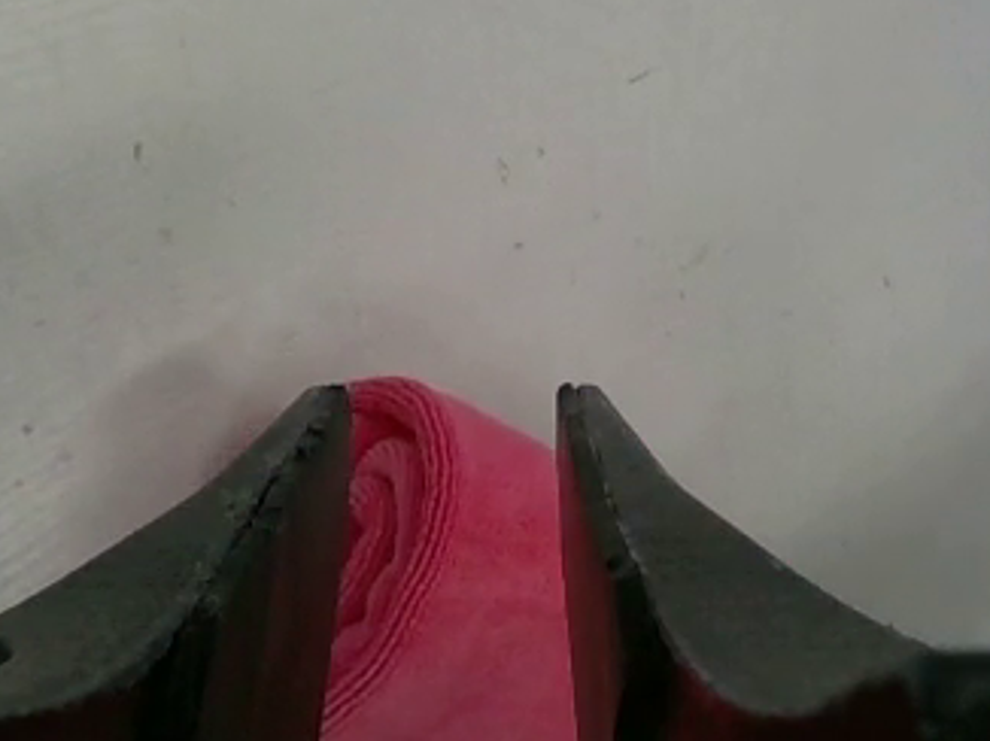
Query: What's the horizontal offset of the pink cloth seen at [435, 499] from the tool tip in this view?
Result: left by 0.007 meters
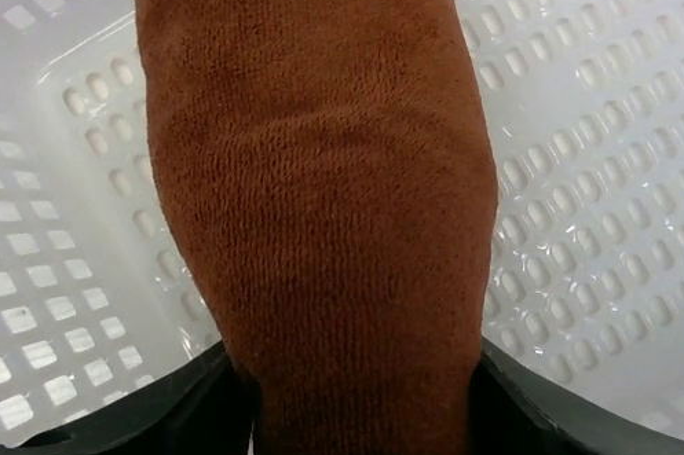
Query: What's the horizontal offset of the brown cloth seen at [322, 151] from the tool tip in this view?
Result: left by 0.005 meters
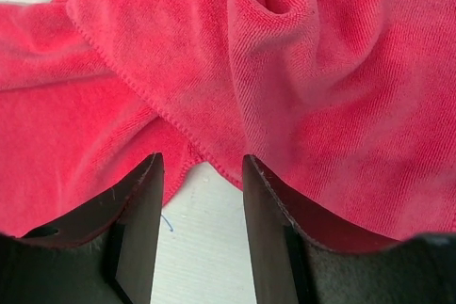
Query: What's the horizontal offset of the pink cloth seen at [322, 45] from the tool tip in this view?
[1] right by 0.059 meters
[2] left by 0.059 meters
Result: [1] right by 0.059 meters
